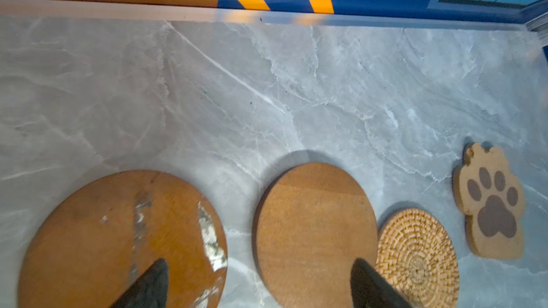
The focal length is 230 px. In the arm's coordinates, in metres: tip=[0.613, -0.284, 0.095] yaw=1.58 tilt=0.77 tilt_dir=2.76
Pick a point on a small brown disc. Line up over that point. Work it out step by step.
Small brown disc: at (417, 259)
Where the gripper would land: (224, 246)
Gap right in the image ~ 0.183 m
Gap up in the image ~ -0.022 m
Image right, in the arm's axes = (cos(yaw), sin(yaw)) = (cos(1.58), sin(1.58)) = (-0.009, 1.000)
Image up, in the arm's axes = (-sin(yaw), cos(yaw)) = (-1.000, -0.009)
Move = gap right * image right + gap up * image up = 0.183 * (-0.009, 1.000) + (-0.022) * (-1.000, -0.009) = (0.020, 0.183) m
Goal = tip + move = (0.613, -0.284) + (0.020, 0.183) = (0.633, -0.101) m
Length of the move = sqrt(0.020**2 + 0.183**2) = 0.184 m
Lined up to begin with (within 0.02 m)? 0.184 >= 0.02, so no
